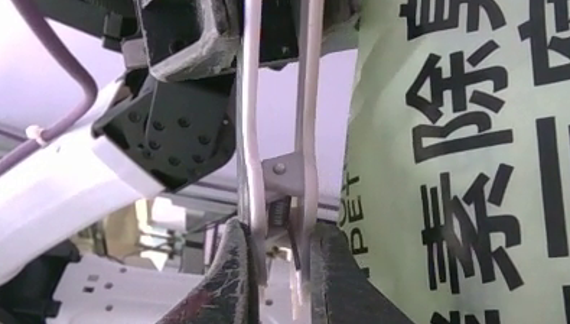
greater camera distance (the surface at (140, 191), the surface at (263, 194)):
surface at (140, 191)
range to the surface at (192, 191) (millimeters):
882
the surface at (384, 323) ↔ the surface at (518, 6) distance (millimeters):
79
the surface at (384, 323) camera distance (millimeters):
86
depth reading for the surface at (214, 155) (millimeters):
338
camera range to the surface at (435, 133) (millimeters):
131
